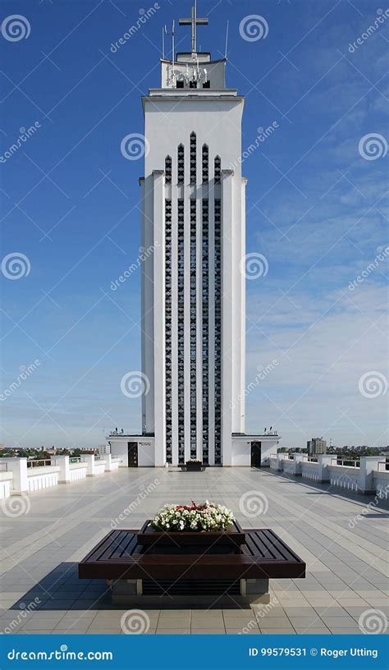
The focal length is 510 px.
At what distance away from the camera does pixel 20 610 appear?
240 inches

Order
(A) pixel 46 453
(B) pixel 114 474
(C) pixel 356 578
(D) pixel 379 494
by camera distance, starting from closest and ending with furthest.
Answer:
(C) pixel 356 578
(D) pixel 379 494
(A) pixel 46 453
(B) pixel 114 474

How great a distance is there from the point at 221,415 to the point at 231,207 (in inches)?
697

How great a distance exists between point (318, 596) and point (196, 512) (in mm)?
1857

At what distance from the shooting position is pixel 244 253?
4628 centimetres

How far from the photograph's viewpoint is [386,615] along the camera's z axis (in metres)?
5.91

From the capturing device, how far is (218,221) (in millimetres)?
44875

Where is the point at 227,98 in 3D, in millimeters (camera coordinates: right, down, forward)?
(3002, -21313, 46406)

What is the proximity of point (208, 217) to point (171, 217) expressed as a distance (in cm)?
323

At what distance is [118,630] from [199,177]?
43142 millimetres

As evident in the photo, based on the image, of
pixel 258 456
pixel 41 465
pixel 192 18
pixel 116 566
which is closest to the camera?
pixel 116 566

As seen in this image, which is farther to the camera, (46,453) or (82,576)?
(46,453)

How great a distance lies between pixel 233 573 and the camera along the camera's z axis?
6.04 m

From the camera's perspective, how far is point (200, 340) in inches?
1708

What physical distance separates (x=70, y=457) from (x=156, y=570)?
1872 cm

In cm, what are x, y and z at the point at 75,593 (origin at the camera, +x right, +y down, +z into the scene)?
(-153, 332, 662)

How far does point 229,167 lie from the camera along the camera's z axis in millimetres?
45375

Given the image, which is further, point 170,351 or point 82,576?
point 170,351

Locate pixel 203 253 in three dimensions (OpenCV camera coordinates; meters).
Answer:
(0.82, -7.06, 44.41)

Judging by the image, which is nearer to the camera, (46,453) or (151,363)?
(46,453)

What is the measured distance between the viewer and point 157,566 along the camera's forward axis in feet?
19.7

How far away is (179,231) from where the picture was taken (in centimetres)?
4459

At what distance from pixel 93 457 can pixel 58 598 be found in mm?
21491
